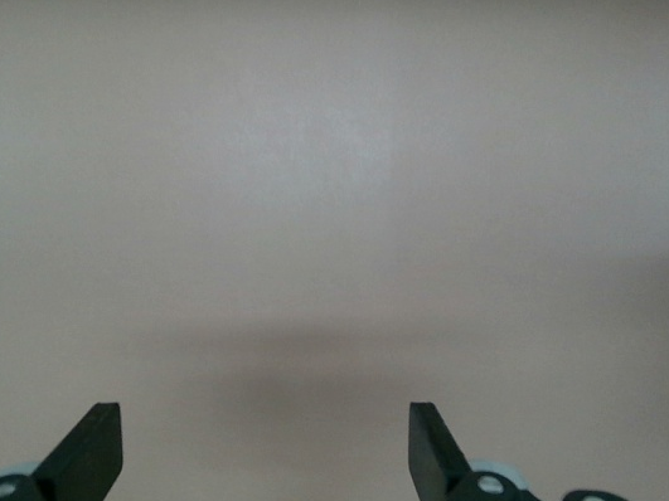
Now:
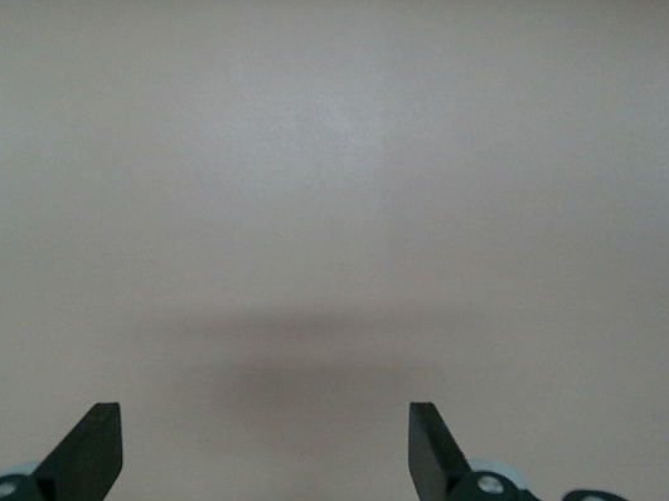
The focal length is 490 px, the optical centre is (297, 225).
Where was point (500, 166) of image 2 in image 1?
[507, 182]
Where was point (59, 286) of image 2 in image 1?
[65, 292]
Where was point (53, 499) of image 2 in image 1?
on the gripper
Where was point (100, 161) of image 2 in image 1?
[109, 169]
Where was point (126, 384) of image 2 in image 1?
[128, 393]
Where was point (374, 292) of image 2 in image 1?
[380, 305]
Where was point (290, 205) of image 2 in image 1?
[297, 216]
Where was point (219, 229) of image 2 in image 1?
[226, 239]
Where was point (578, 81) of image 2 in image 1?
[586, 98]
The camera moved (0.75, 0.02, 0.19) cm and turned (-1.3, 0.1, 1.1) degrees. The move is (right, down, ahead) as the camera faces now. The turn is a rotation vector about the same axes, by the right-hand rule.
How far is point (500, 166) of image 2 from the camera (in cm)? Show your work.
Match in image 1: (507, 182)
Lens distortion: small
With the camera's turn undone = (507, 182) rotated by (1.3, -0.1, -1.1) degrees = (506, 167)
Disparity in x = 506 - 500 = 6 px, too small to triangulate
Depth: about 59.1 cm
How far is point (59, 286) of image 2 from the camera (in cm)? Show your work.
Match in image 1: (65, 292)
Lens distortion: small
With the camera's turn undone = (65, 292) rotated by (1.3, -0.1, -1.1) degrees = (66, 285)
Disparity in x = 66 - 59 = 7 px, too small to triangulate
Depth: about 62.0 cm
